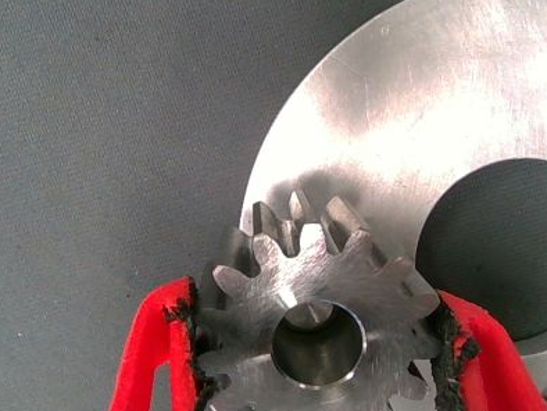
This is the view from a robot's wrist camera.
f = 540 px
### The silvery pin at (326, 332) vs pixel (207, 72): is the first one nearer the camera?
yes

### Pixel (164, 339) vs pixel (43, 135): is the first one nearer the camera?
yes

### Pixel (487, 378) vs the disc at (429, 96): is the first one nearer the camera?
yes

